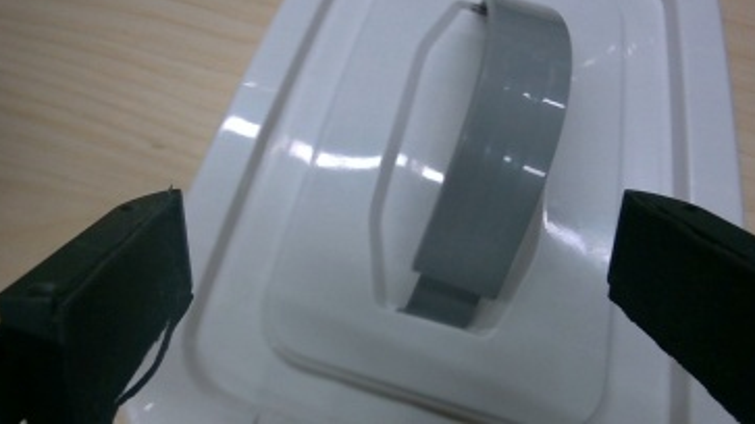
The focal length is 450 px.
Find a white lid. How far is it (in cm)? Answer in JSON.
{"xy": [335, 102], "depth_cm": 17.4}
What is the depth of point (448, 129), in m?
0.168
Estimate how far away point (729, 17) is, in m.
0.187
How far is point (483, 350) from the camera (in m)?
0.135
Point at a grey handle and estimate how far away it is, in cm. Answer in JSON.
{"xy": [502, 134], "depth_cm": 11.5}
